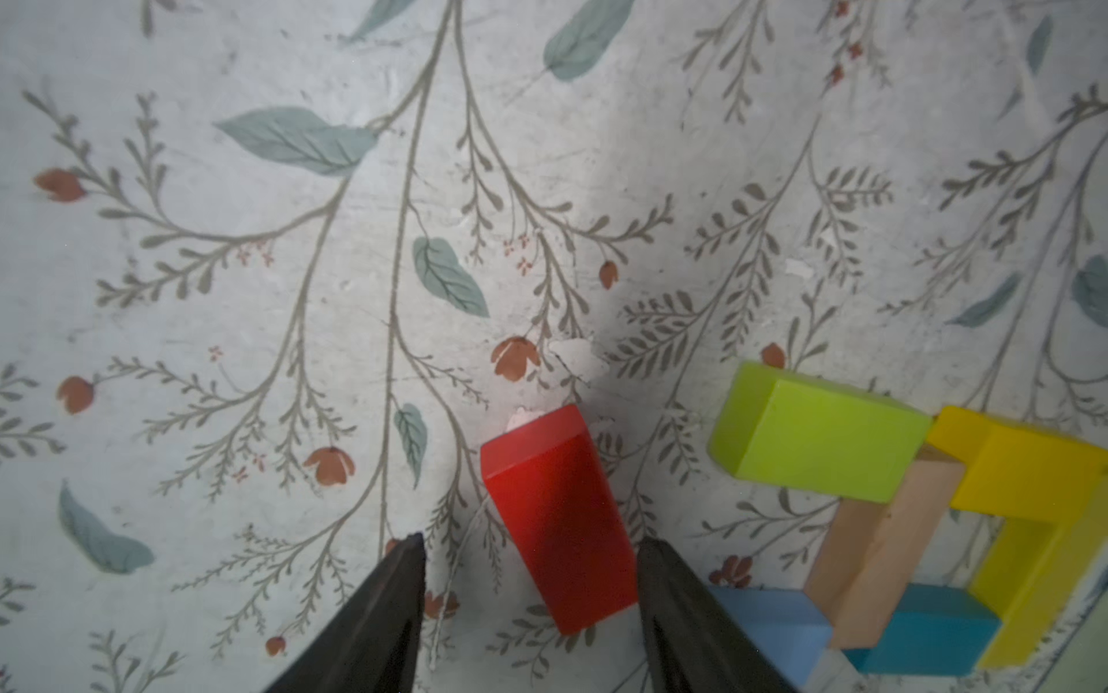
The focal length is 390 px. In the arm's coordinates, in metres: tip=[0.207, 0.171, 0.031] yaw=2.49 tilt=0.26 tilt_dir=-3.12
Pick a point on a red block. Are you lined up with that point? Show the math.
Red block: at (558, 515)
Spot straight below the gripper: (532, 531)
Error right in the image ≈ 0.007 m
Error up in the image ≈ 0.004 m
Image right, in the arm's axes = (cos(yaw), sin(yaw)) = (cos(2.49), sin(2.49)) = (-0.795, 0.606)
Image up, in the arm's axes = (-sin(yaw), cos(yaw)) = (-0.606, -0.795)
Move = error right × image right + error up × image up = 0.007 × (-0.795, 0.606) + 0.004 × (-0.606, -0.795) = (-0.008, 0.001) m
New position = tip + move = (0.207, 0.171) + (-0.008, 0.001) = (0.199, 0.172) m
Length of the move = √((-0.008)² + 0.001²) = 0.008 m
Lined up (within 0.02 m)? 0.008 < 0.02, so yes
